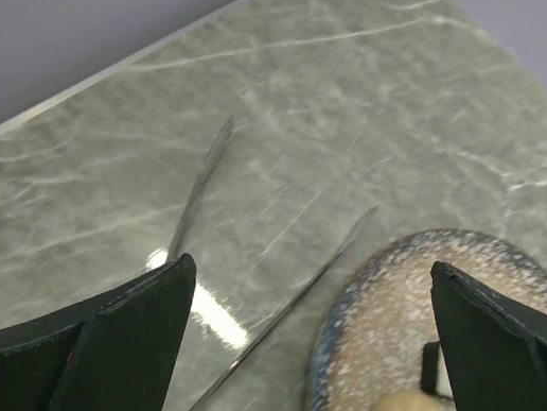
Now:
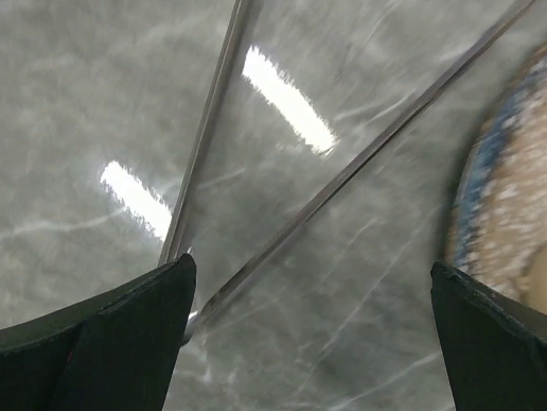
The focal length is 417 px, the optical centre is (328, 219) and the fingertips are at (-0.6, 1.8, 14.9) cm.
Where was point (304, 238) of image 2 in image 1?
out of view
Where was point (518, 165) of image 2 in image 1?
[349, 350]
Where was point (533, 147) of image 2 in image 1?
[357, 337]
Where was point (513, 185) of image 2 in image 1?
[347, 364]
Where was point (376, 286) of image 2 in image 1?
out of view
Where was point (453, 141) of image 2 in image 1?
[306, 338]
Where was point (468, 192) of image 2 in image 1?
[315, 371]
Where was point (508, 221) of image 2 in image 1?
[347, 390]
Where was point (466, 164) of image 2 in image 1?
[313, 352]
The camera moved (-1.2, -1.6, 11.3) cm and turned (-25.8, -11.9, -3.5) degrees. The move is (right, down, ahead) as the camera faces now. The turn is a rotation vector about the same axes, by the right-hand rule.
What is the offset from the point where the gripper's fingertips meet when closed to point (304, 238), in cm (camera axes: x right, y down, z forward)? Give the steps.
In image 1: out of view, so can't triangulate
Depth ≈ 20.0 cm
Right of the camera = (x − centre x) × depth / focal length = (304 − 328) × 20.0 / 417 = -1.2 cm
Down from the camera = (y − centre y) × depth / focal length = (238 − 219) × 20.0 / 417 = 0.9 cm
Offset = (right, down, depth) − fingertips = (-1.2, 0.9, 20.0) − (-0.6, 1.8, 14.9) = (-0.6, -0.9, 5.1) cm
If I closed now, would that point be between the fingertips? no
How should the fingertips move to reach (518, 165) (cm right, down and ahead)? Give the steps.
In image 1: (349, 350)
Lens distortion: small
Corrected for the turn = (349, 350) rotated by (25.8, 11.9, 3.5) degrees = (435, 162)
Shift in x = 435 − 518 = -83 px
Pixels from centre = 435 − 328 = 107 px
Depth = (focal length × move right − pixels from centre × move ahead) / shift = (417 × (-1.2) − 107 × 11.3) / (-83) = (-500.4 − 1209.1) / (-83) = -1709.5 / (-83) = 20.6 cm
Right of the camera = (x − centre x) × depth / focal length = (518 − 328) × 20.6 / 417 = 9.4 cm
Down from the camera = (y − centre y) × depth / focal length = (165 − 219) × 20.6 / 417 = -2.7 cm
Offset = (right, down, depth) − fingertips = (9.4, -2.7, 20.6) − (-0.6, 1.8, 14.9) = (10.0, -4.5, 5.7) cm
If I closed now, would that point be between the fingertips? no
